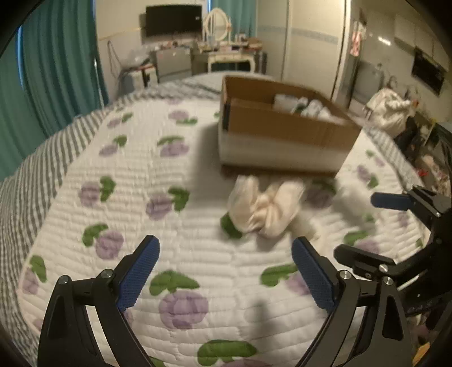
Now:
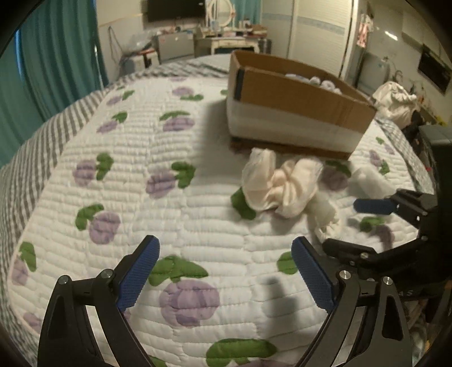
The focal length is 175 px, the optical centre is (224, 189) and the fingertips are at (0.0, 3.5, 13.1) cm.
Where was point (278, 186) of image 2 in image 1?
[262, 209]
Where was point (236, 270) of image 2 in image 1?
[223, 283]
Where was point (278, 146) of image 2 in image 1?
[264, 170]
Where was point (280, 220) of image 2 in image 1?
[264, 239]
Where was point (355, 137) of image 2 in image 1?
[340, 156]
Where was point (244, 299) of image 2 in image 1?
[229, 307]
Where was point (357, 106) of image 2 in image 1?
[340, 128]
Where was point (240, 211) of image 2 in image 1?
[229, 231]
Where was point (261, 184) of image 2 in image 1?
[245, 209]
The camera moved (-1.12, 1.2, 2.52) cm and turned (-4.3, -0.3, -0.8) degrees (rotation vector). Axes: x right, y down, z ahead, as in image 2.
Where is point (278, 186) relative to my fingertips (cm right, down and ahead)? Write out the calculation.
Match in image 1: (262, 209)
Lens distortion: too large to triangulate
Depth by eye ≈ 17.5 cm
Right of the camera ≈ 5.6 cm
Down from the camera ≈ -0.3 cm
Offset = (right, down, depth) − fingertips = (5.6, -0.3, 17.5) − (0.0, 3.5, 13.1) = (5.6, -3.8, 4.4) cm
Between the fingers? no
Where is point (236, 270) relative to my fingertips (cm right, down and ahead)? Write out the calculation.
Match in image 1: (223, 283)
Lens distortion: too large to triangulate
Depth by eye ≈ 13.6 cm
Right of the camera ≈ 1.0 cm
Down from the camera ≈ 6.8 cm
Offset = (right, down, depth) − fingertips = (1.0, 6.8, 13.6) − (0.0, 3.5, 13.1) = (1.0, 3.3, 0.5) cm
Between the fingers? no
